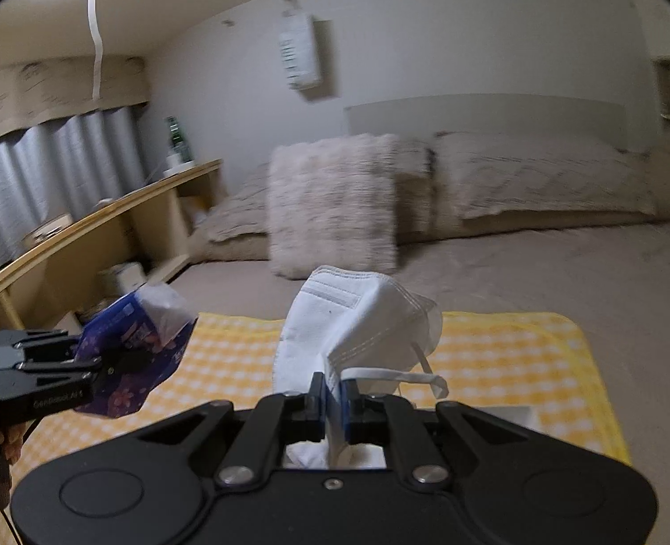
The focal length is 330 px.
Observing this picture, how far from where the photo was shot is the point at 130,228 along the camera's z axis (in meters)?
1.099

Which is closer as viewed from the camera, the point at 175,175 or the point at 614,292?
the point at 614,292

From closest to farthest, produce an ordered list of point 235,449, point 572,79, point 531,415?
1. point 235,449
2. point 531,415
3. point 572,79

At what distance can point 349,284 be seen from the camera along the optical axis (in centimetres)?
16.5

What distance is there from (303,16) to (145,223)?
0.940m

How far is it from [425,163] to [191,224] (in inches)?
34.02

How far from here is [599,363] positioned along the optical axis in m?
0.372

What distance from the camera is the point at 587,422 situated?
0.979 ft

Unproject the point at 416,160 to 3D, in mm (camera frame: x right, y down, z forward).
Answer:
(248, -344, 954)

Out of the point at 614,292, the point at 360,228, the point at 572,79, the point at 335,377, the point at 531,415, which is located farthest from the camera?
the point at 572,79

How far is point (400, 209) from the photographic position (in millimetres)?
869

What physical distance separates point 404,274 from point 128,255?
1004 mm

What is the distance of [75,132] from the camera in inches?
33.59

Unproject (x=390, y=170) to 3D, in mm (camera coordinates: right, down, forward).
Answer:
(134, -250, 776)

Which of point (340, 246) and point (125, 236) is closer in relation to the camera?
point (340, 246)

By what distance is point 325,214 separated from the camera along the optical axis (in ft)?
2.581

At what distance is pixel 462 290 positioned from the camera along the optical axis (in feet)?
2.116

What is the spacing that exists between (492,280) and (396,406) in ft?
2.142

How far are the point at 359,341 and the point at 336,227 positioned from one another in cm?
65.0

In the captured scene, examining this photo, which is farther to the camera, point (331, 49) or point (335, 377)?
point (331, 49)

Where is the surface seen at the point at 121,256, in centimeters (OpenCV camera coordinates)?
(-79.0, -7.2, 104.4)

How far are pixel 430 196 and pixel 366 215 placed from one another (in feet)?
0.803

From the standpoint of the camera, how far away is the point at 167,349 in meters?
0.216
